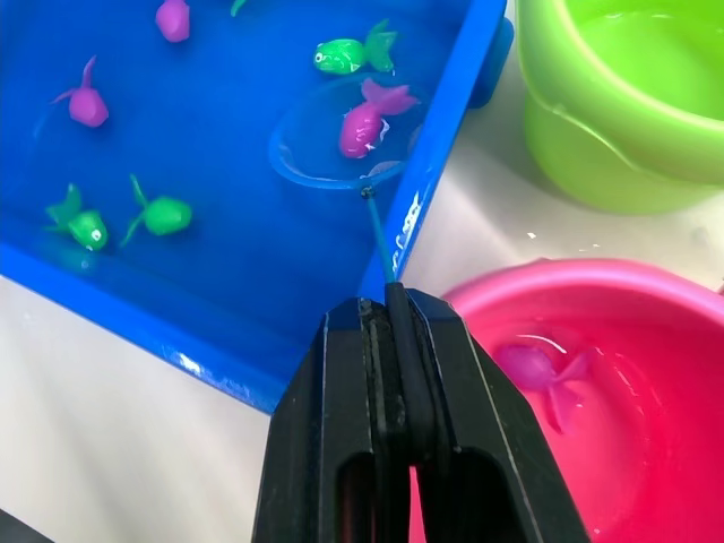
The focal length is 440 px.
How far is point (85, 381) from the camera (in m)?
0.224
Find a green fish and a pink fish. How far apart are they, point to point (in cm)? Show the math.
Green fish: at (341, 57), depth ≈ 20.0 cm
Pink fish: at (363, 127), depth ≈ 19.2 cm
Gap in the image plane ≈ 3.6 cm
Depth gap = 20.0 - 19.2 = 0.8 cm
Distance = √(gap in the image plane² + depth gap²) = √(3.6² + 0.8²) = 3.7 cm
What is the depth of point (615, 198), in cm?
17.2
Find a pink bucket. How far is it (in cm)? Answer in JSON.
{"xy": [639, 457], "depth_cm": 16.6}
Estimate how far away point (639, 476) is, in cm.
16.5
